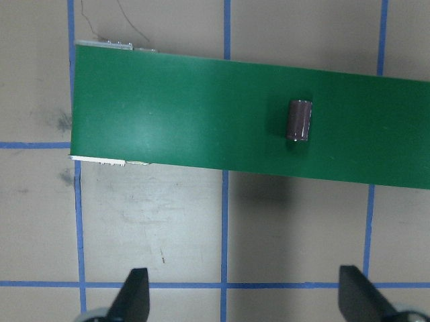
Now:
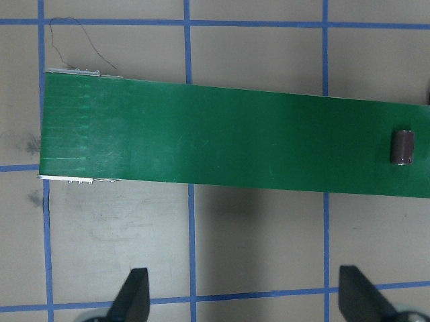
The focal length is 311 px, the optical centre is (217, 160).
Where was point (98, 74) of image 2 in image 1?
[131, 48]
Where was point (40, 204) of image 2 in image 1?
[72, 183]
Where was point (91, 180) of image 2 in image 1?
[123, 162]
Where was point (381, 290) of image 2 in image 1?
[424, 288]
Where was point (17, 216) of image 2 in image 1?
[49, 194]
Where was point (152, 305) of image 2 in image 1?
[182, 289]
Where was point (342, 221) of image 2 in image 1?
[387, 214]
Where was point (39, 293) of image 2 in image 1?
[72, 271]
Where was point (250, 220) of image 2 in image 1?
[287, 208]
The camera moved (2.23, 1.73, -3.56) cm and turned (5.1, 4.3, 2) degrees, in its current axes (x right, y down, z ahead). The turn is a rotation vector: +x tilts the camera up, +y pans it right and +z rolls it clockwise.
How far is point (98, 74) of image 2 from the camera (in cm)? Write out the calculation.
Match in image 1: (131, 48)
Lens distortion: small
Corrected for the turn = (131, 48) rotated by (-5.1, -4.3, -2) degrees = (105, 80)
Disparity in x = 105 − 98 = 7 px, too small to triangulate
Estimated depth ≈ 45.4 cm
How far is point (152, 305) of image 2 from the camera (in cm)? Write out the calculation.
Match in image 1: (182, 289)
Lens distortion: small
Corrected for the turn = (182, 289) rotated by (-5.1, -4.3, -2) degrees = (161, 326)
Disparity in y = 326 − 305 = 21 px
Pixels from centre = 326 − 160 = 166 px
Depth = (focal length × move down − pixels from centre × move ahead) ÷ disparity = (311 × 1.73 − 166 × (-3.56)) ÷ 21 = (538.03 − (-590.96)) ÷ 21 = 1128.99 ÷ 21 = 53.8 cm
